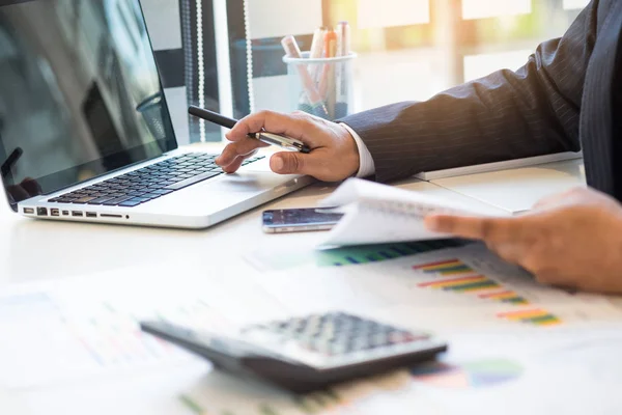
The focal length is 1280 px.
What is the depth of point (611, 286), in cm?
99.2
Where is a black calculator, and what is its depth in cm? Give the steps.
Pixel: (307, 348)
Endpoints: (141, 327), (444, 350)
Span in pixels = √((444 − 141)² + (350 − 327)²) = 304 px
Physical span ≈ 21.0 cm
Distance from the camera = focal length × physical span ÷ span in pixels = 1280 × 21.0 ÷ 304 = 88.4 cm
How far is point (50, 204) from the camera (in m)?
1.281
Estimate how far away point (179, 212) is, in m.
1.225
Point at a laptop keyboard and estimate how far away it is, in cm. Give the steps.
Pixel: (149, 182)
Endpoints: (48, 200), (263, 157)
Span in pixels = √((263 − 48)² + (200 − 157)²) = 219 px
Physical span ≈ 23.3 cm
Distance from the camera = focal length × physical span ÷ span in pixels = 1280 × 23.3 ÷ 219 = 136.2 cm
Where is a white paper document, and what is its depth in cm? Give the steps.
Pixel: (385, 214)
Endpoints: (322, 205), (488, 212)
Span in pixels = √((488 − 322)² + (212 − 205)²) = 166 px
Physical span ≈ 13.2 cm
Distance from the camera = focal length × physical span ÷ span in pixels = 1280 × 13.2 ÷ 166 = 101.8 cm
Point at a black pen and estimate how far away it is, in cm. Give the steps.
Pixel: (257, 136)
Endpoints: (188, 108), (310, 151)
Span in pixels = √((310 − 188)² + (151 − 108)²) = 129 px
Physical span ≈ 13.9 cm
Distance from the camera = focal length × physical span ÷ span in pixels = 1280 × 13.9 ÷ 129 = 137.9 cm
